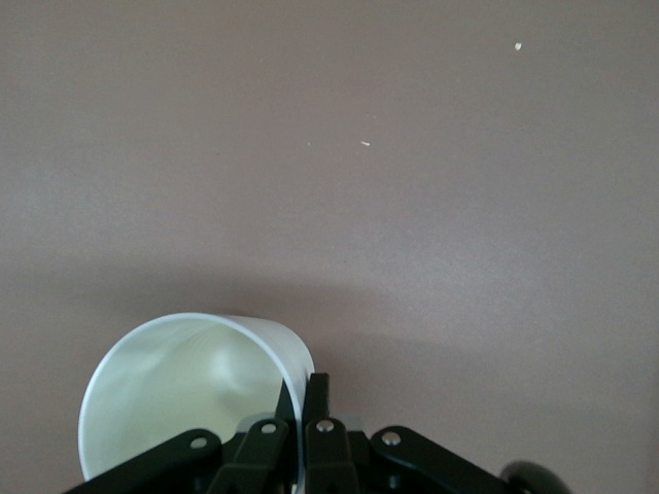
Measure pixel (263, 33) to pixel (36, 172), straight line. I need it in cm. Best guess: 19.3 centimeters.
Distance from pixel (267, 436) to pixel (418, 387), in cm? I get 16.6 centimeters.
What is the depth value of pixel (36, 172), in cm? 28.7 centimeters or so.
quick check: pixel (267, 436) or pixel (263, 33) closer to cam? Pixel (267, 436) is closer.
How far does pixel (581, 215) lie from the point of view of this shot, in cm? Close to 26.0 centimeters.
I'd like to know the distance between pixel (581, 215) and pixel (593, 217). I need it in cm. My estimate is 0.8 centimeters.
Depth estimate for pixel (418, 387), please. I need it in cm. Pixel (418, 387) sits about 25.6 centimeters away.
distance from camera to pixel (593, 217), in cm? About 25.9 centimeters from the camera.
